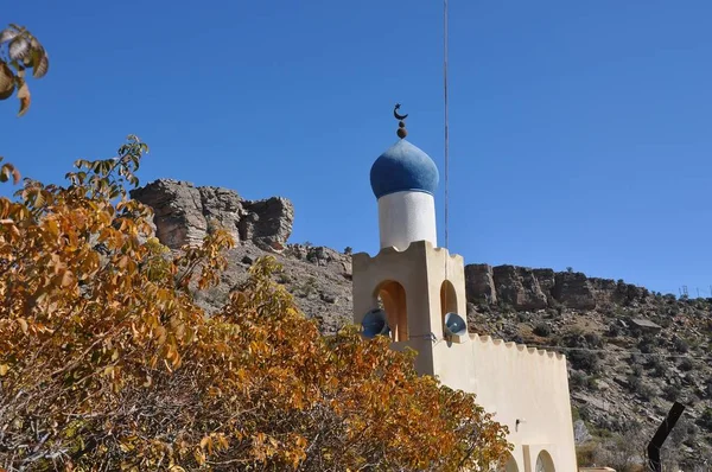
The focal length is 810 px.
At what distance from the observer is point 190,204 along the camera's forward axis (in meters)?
48.1

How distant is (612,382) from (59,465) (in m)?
34.2

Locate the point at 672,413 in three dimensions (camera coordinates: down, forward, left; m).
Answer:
(3.25, 14.80, -5.80)

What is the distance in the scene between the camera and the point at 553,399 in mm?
12492

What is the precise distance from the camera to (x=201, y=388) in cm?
507

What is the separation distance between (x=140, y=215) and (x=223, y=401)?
154cm

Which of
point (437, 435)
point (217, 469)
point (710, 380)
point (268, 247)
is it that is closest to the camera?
point (217, 469)

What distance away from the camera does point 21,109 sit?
90.1 inches

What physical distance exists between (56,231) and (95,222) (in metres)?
0.42

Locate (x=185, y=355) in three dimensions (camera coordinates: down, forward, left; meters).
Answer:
(0.71, 4.83, 1.02)

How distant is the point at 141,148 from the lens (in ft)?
16.7

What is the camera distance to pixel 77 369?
13.8 feet

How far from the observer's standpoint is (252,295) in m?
6.11

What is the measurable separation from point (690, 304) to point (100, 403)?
161ft

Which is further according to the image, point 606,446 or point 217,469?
point 606,446

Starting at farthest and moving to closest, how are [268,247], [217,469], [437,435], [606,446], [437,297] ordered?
1. [268,247]
2. [606,446]
3. [437,297]
4. [437,435]
5. [217,469]

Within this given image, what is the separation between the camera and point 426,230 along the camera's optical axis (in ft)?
34.6

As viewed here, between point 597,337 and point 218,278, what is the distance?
38310 millimetres

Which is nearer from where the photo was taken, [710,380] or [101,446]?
[101,446]

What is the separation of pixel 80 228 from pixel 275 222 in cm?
4779

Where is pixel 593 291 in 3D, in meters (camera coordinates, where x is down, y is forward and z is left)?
(3.42, 50.03, -14.75)

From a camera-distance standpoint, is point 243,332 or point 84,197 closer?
point 84,197

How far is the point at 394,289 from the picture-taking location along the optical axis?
453 inches
